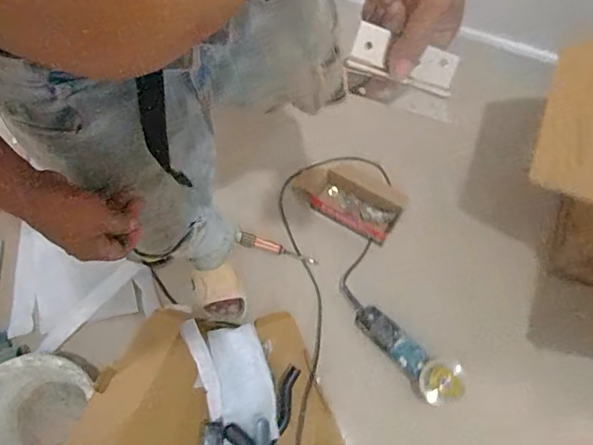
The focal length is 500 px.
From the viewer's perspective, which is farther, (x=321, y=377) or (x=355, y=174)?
(x=355, y=174)

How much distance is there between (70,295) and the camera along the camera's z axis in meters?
1.084

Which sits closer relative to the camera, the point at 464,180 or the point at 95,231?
the point at 95,231

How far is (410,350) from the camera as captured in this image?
1046 millimetres

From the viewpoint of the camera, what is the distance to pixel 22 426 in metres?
0.934

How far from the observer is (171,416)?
958 millimetres

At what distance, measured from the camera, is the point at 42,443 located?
939mm

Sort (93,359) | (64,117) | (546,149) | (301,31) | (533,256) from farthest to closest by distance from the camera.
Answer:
(533,256)
(93,359)
(546,149)
(301,31)
(64,117)

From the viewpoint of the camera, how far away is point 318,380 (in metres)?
1.071

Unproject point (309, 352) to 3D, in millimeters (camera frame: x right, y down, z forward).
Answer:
(26, 287, 1086)

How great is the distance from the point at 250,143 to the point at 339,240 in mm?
323

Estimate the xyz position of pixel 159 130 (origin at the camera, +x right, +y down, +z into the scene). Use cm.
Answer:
(-13.2, -8.7, 47.9)

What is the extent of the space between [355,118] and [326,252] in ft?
1.187

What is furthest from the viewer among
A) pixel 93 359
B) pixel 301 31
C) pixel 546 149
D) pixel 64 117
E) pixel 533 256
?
pixel 533 256

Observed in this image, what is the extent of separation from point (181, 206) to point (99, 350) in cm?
51.5

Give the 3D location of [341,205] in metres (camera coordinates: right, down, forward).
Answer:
(0.104, -0.037, 1.194)

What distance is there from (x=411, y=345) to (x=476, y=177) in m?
0.464

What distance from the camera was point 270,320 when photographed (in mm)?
1099

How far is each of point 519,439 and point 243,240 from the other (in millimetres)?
722

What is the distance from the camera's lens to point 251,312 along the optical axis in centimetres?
110.1

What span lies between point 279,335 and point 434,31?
795 mm

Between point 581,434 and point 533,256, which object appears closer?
point 581,434

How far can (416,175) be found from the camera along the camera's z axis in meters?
1.265
